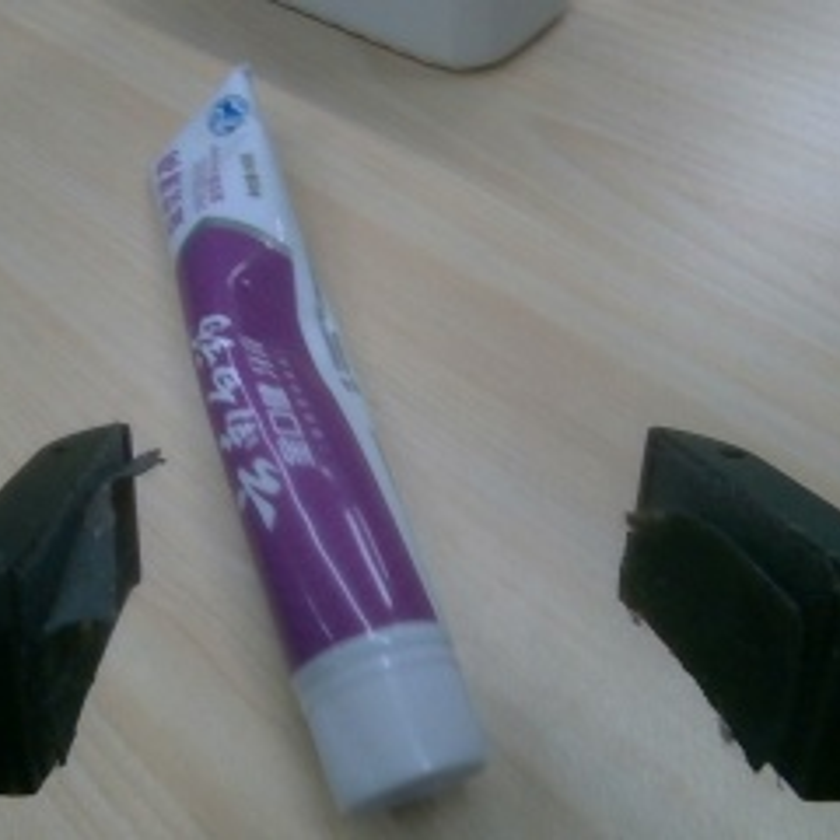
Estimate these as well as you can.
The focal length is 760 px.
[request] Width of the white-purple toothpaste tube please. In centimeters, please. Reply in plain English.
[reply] Around 3.1 cm, I'd say.
